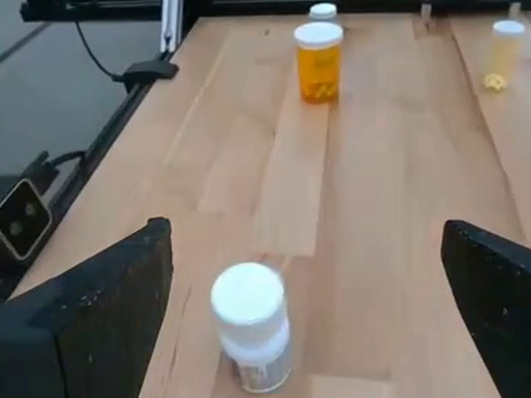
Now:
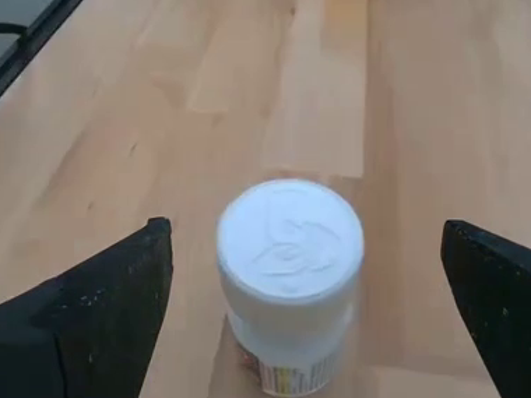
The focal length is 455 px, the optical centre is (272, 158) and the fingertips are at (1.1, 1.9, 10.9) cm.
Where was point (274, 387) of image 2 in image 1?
[248, 384]
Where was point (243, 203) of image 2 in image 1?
[224, 276]
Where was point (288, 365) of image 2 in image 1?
[252, 364]
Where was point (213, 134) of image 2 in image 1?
[216, 227]
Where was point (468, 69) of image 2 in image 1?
[394, 174]
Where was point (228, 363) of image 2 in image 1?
[224, 375]
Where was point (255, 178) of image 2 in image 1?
[243, 258]
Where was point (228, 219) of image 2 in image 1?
[217, 285]
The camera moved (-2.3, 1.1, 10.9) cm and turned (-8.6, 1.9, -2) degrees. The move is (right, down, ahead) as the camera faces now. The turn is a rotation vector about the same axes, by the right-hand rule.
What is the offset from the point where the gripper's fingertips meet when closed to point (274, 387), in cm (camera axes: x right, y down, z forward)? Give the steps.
In image 1: (248, 384)
Lens distortion: small
With the camera's turn undone = (248, 384) rotated by (8.6, -1.9, 2) degrees = (228, 304)
Shift in y = 304 − 387 = -83 px
Pixels from centre = 304 − 158 = 146 px
Depth = (focal length × move down − pixels from centre × move ahead) / shift = (455 × 1.1 − 146 × 10.9) / (-83) = (500.5 − 1591.4) / (-83) = -1090.9 / (-83) = 13.1 cm
Right of the camera = (x − centre x) × depth / focal length = (274 − 272) × 13.1 / 455 = 0.1 cm
Down from the camera = (y − centre y) × depth / focal length = (387 − 158) × 13.1 / 455 = 6.6 cm
Offset = (right, down, depth) − fingertips = (0.1, 6.6, 13.1) − (1.1, 1.9, 10.9) = (-1.0, 4.7, 2.2) cm
Would closing now pinch that exact spot? no
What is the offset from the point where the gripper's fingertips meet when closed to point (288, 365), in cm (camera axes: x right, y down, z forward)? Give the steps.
In image 1: (252, 364)
Lens distortion: small
With the camera's turn undone = (252, 364) rotated by (8.6, -1.9, 2) degrees = (233, 286)
Shift in y = 286 − 365 = -79 px
Pixels from centre = 286 − 158 = 128 px
Depth = (focal length × move down − pixels from centre × move ahead) / shift = (455 × 1.1 − 128 × 10.9) / (-79) = (500.5 − 1395.2) / (-79) = -894.7 / (-79) = 11.3 cm
Right of the camera = (x − centre x) × depth / focal length = (288 − 272) × 11.3 / 455 = 0.4 cm
Down from the camera = (y − centre y) × depth / focal length = (365 − 158) × 11.3 / 455 = 5.1 cm
Offset = (right, down, depth) − fingertips = (0.4, 5.1, 11.3) − (1.1, 1.9, 10.9) = (-0.7, 3.2, 0.4) cm
Would closing now pinch that exact spot? no
